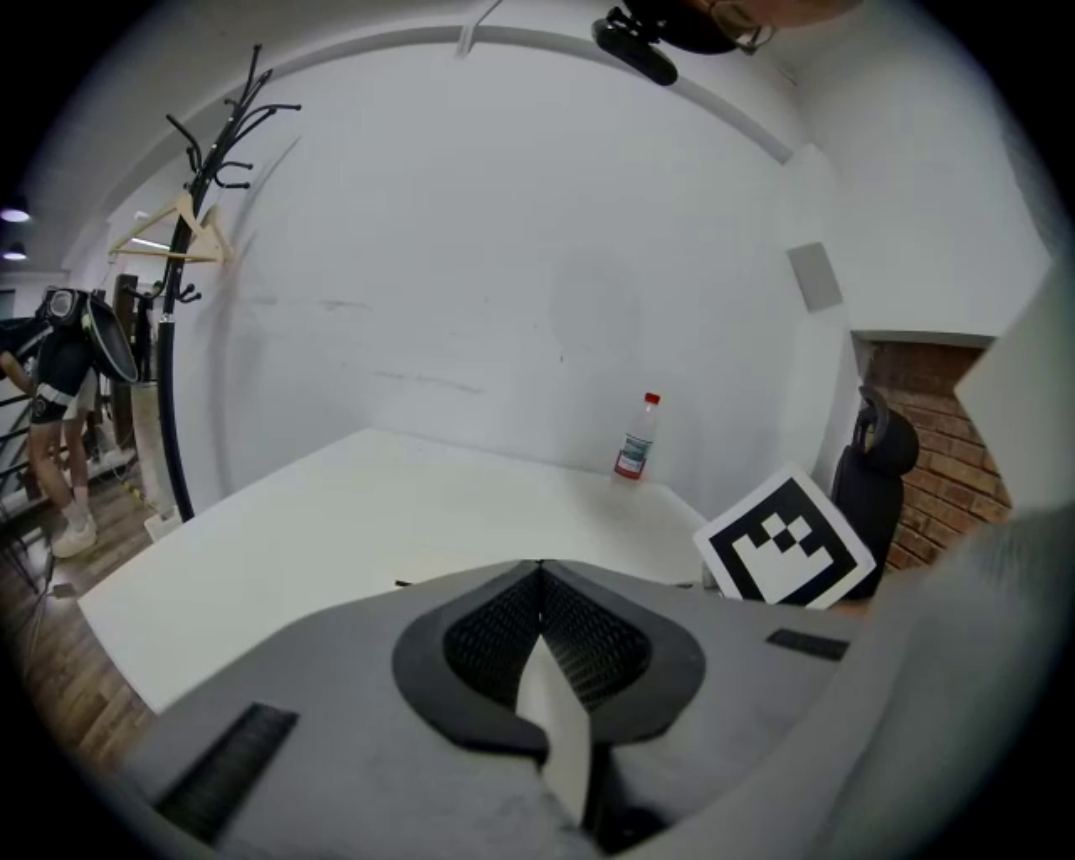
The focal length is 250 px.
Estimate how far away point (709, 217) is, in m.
0.54
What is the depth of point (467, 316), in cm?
55.5
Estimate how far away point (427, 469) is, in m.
0.46
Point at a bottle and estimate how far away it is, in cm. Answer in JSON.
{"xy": [632, 457], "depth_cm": 54.3}
